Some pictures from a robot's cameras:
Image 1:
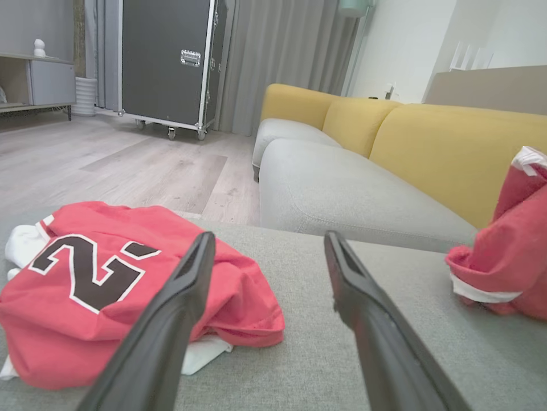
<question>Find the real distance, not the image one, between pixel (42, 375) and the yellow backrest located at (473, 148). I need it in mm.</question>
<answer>1127 mm</answer>
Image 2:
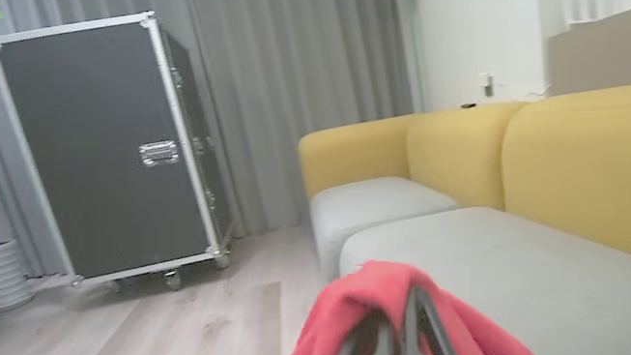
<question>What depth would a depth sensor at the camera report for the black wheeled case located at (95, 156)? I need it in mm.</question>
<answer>2410 mm</answer>
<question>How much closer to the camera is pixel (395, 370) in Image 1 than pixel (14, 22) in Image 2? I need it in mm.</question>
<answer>3340 mm</answer>
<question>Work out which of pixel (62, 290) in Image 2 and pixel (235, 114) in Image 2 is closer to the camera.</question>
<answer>pixel (62, 290) in Image 2</answer>
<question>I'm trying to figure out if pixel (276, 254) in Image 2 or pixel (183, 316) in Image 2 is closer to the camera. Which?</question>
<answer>pixel (183, 316) in Image 2</answer>
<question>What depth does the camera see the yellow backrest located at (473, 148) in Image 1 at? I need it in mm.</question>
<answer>909 mm</answer>
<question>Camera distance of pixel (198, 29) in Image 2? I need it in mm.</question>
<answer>3491 mm</answer>
